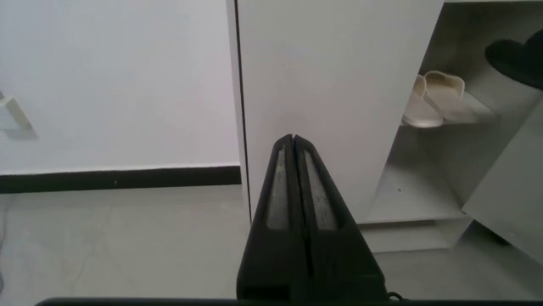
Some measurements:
**Question:** Order the bottom shelf located at x=416, y=195 and pixel x=252, y=143 by distance to the camera: which is closest? Reply in plain English.
**Answer:** I'd say pixel x=252, y=143.

**Question:** In the actual world, pixel x=13, y=228 is how far from the bottom shelf located at x=416, y=195? Roughly is fine. Reply in plain English.
**Answer:** I get 103 cm.

**Question:** How long would a straight line from pixel x=76, y=209 to pixel x=455, y=256 be? Roughly is fine. Reply in plain English.
**Answer:** Just about 101 cm.

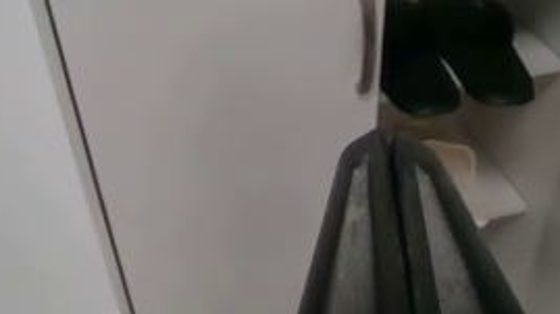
**Question:** Order pixel x=67, y=240 and pixel x=30, y=44 by distance to the camera: which is closest? Reply in plain English.
**Answer:** I'd say pixel x=30, y=44.

**Question:** In the actual world, pixel x=177, y=57 is how far from pixel x=388, y=82? Roughly is fine. Reply in plain English.
**Answer:** I get 24 cm.

**Question:** How long would a straight line from pixel x=67, y=240 to pixel x=92, y=312 be? Roughly is fine. Reply in plain English.
**Answer:** Just about 15 cm.

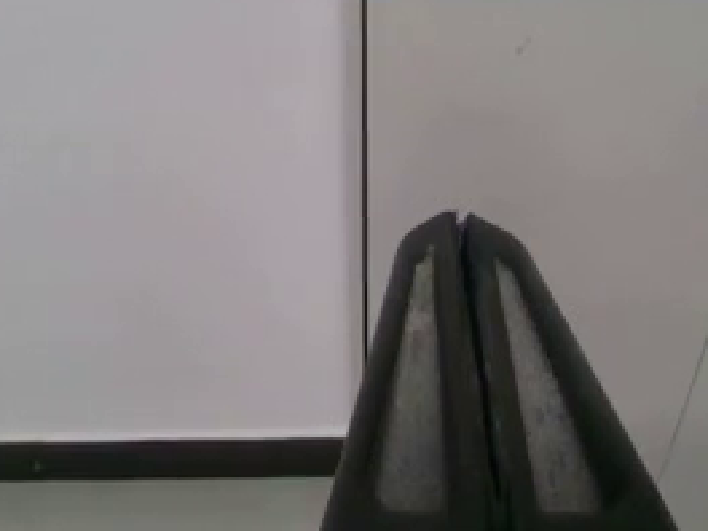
**Question:** Order the cabinet located at x=607, y=191 and pixel x=81, y=71 by distance to the camera: which is closest? Reply in plain English.
**Answer:** I'd say the cabinet located at x=607, y=191.

**Question:** In the actual world, the cabinet located at x=607, y=191 is how far from pixel x=384, y=81? Roughly is fine. Reply in plain English.
**Answer:** I get 16 cm.

**Question:** How long would a straight line from pixel x=264, y=438 to pixel x=355, y=127 be? Roughly is fine. Reply in plain English.
**Answer:** Just about 67 cm.

